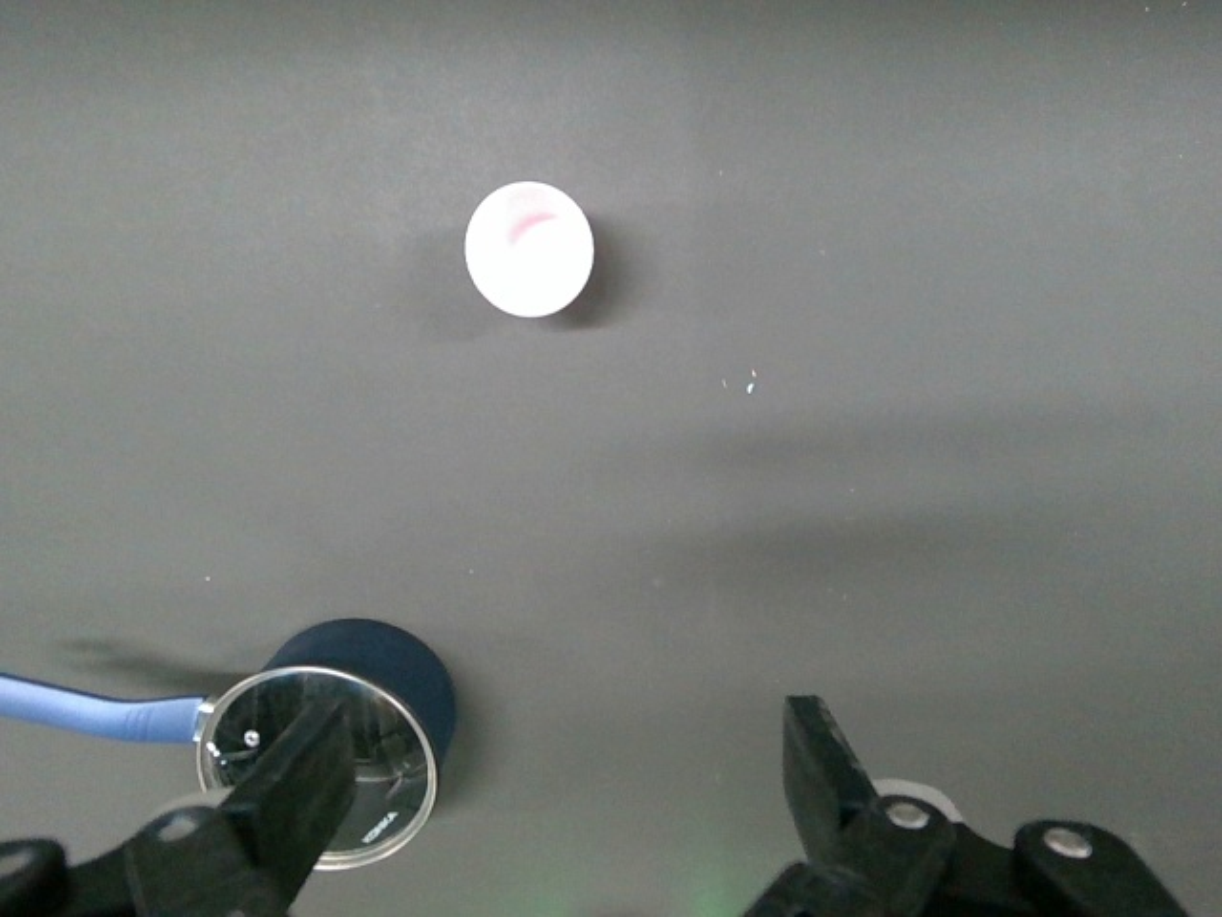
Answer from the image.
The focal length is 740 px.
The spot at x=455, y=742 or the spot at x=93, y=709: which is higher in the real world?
the spot at x=93, y=709
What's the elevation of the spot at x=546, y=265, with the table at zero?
approximately 0.062 metres
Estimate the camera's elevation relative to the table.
approximately 0.530 metres
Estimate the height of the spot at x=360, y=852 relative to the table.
approximately 0.090 metres
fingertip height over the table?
approximately 0.389 metres
